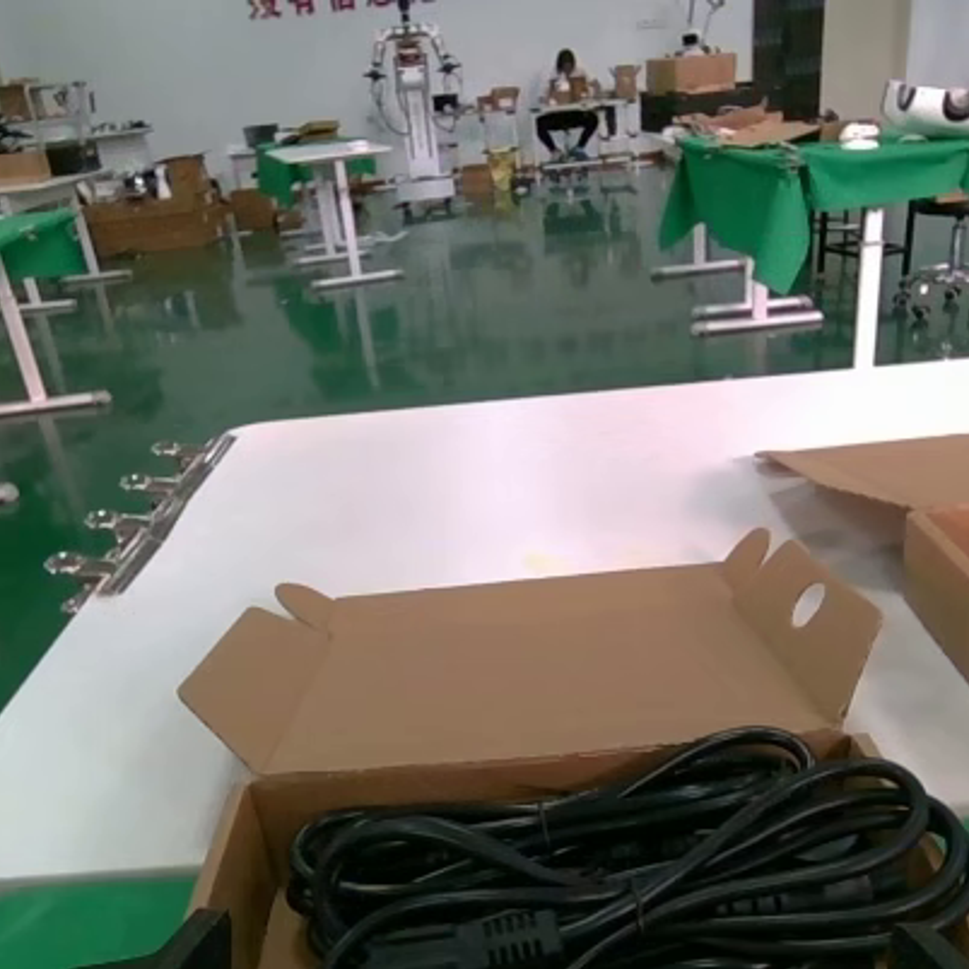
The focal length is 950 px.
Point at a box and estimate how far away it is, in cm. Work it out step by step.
Location: (705, 71)
Opposite edges: (647, 73), (736, 73)
Apparent span = 736 - 647 = 89 px
Actual span: about 41.3 cm
Distance from the camera = focal length * actual span / apparent span = 950 * 41.3 / 89 = 440.8 cm
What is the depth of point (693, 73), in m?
4.312
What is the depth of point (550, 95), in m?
6.527
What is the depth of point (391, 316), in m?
4.641
